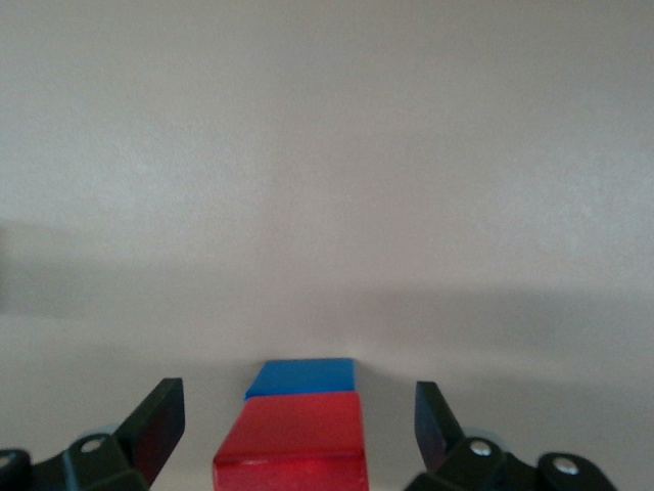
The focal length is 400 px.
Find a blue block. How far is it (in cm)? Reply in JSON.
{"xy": [280, 377], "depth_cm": 19.1}
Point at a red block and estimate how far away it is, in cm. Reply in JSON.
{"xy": [287, 442], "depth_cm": 13.1}
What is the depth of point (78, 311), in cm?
22.6
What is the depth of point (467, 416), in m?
0.218
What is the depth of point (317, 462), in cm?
12.2
